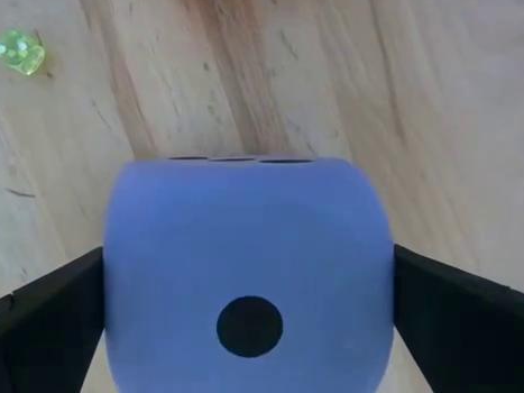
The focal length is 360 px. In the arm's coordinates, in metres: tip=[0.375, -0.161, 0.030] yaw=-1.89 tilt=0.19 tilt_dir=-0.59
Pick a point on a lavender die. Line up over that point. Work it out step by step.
Lavender die: at (249, 268)
Where the gripper would land: (245, 257)
Offset right in the image ≈ -0.002 m
Offset up in the image ≈ 0.005 m (as if seen from straight overhead; perspective puts the point's pixel below the landing spot)
Image right, in the arm's axes = (cos(yaw), sin(yaw)) = (cos(-1.89), sin(-1.89)) = (-0.314, -0.949)
Image up, in the arm's axes = (-sin(yaw), cos(yaw)) = (0.949, -0.314)
Move = offset right × image right + offset up × image up = -0.002 × (-0.314, -0.949) + 0.005 × (0.949, -0.314) = (0.005, 0.000) m
Target = tip + move = (0.375, -0.161) + (0.005, 0.000) = (0.380, -0.161) m
Length of the move = √(0.005² + 0.000²) = 0.005 m
Lined up before moving (within 0.02 m)? 0.005 < 0.02, so yes
